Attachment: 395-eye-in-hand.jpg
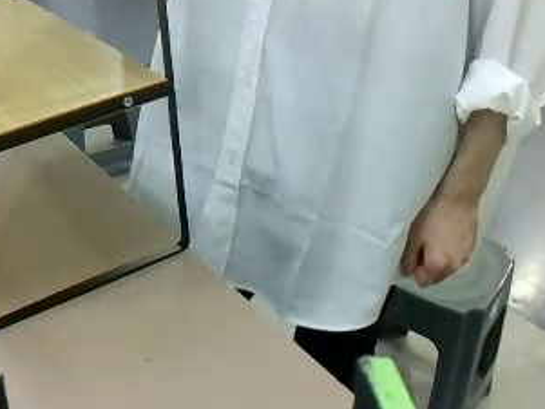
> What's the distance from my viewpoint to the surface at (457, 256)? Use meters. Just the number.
0.575
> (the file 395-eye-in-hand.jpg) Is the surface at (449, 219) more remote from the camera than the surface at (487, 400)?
no
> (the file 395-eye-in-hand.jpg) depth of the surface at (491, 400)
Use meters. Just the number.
1.395
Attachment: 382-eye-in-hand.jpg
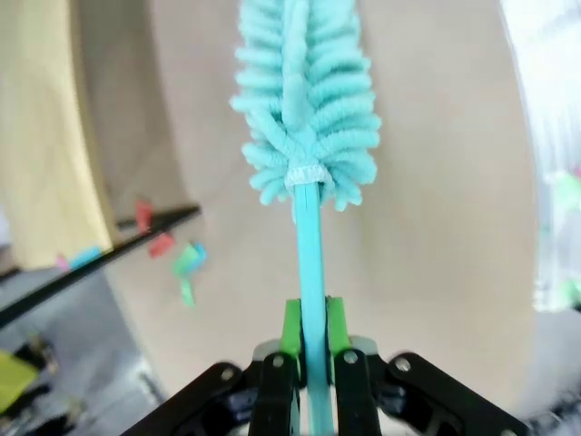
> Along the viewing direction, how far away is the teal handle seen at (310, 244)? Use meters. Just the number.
0.125
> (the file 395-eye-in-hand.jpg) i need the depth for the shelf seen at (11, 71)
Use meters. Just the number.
0.510
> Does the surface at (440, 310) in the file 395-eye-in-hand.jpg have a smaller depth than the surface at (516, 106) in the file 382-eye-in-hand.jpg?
no
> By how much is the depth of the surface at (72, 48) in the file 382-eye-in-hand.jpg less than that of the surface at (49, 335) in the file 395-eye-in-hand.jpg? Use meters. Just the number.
0.266
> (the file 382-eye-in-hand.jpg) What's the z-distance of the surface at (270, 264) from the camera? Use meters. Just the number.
0.401
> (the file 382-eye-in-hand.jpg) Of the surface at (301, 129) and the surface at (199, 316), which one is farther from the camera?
surface at (199, 316)
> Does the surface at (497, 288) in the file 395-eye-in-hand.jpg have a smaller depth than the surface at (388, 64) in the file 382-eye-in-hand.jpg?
no
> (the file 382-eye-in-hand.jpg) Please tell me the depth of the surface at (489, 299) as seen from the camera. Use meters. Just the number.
0.348
